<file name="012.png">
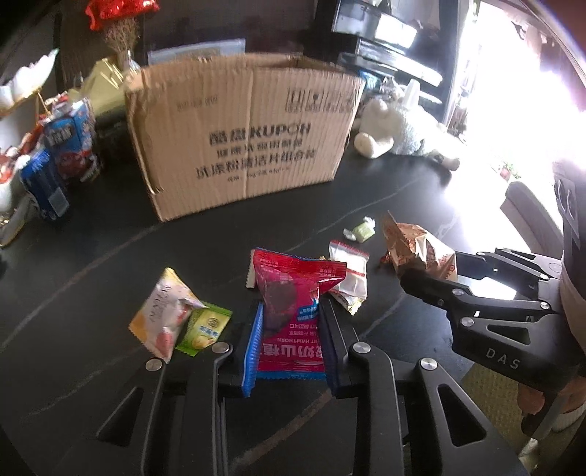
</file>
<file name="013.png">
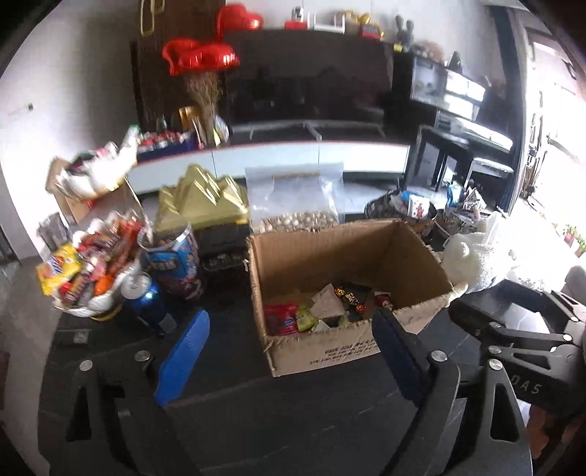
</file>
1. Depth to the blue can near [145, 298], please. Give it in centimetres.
27 centimetres
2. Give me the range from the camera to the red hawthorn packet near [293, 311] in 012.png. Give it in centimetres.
11 centimetres
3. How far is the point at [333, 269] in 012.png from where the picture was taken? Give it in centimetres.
12 centimetres
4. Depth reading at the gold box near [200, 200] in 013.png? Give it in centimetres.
41 centimetres
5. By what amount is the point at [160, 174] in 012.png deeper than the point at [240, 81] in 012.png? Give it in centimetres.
3 centimetres
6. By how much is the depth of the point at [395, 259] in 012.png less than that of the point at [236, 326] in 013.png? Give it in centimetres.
21 centimetres
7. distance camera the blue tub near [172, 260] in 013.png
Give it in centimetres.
32 centimetres
